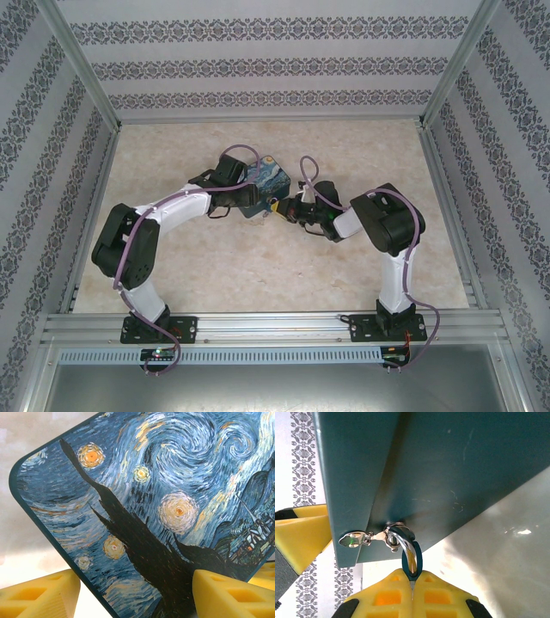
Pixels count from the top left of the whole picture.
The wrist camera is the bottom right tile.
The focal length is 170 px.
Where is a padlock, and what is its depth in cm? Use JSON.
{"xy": [413, 562], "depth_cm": 8.7}
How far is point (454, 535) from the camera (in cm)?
11.6
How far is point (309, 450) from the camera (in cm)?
59.2
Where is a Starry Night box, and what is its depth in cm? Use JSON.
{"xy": [447, 468], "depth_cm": 5.6}
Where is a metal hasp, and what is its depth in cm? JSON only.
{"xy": [354, 538], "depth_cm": 8.7}
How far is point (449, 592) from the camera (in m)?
0.069
